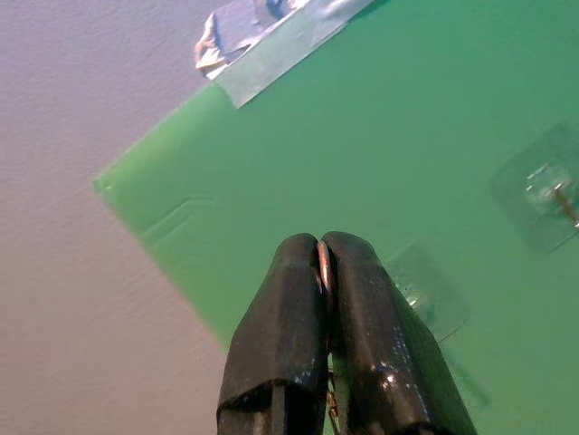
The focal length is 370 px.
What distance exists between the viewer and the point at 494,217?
19.9cm

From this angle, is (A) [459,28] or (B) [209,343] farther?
(B) [209,343]

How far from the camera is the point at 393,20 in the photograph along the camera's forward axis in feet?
0.631

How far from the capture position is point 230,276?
210 mm

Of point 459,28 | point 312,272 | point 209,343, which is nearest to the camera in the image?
point 312,272

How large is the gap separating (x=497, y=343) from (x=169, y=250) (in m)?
0.192

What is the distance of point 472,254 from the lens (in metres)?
0.201

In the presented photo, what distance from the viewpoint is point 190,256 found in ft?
0.688

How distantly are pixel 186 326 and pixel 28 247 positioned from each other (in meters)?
0.109

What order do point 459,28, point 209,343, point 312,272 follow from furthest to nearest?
point 209,343, point 459,28, point 312,272

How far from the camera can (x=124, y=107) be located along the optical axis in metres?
0.207

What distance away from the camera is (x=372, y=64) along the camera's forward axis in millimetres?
195

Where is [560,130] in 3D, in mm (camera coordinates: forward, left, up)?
(193, -142, 45)

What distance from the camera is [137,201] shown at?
20.9cm

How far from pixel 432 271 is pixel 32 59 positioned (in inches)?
9.89

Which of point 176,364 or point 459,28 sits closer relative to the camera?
point 459,28

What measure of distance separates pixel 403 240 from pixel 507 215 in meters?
0.057

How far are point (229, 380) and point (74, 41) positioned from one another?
0.706ft

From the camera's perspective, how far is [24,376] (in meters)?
0.235

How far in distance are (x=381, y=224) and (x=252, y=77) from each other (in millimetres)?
106

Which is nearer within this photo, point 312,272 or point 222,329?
point 312,272

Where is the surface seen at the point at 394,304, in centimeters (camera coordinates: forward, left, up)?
(6.8, -1.9, -1.6)

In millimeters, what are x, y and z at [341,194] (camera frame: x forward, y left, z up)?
(202, -27, 12)
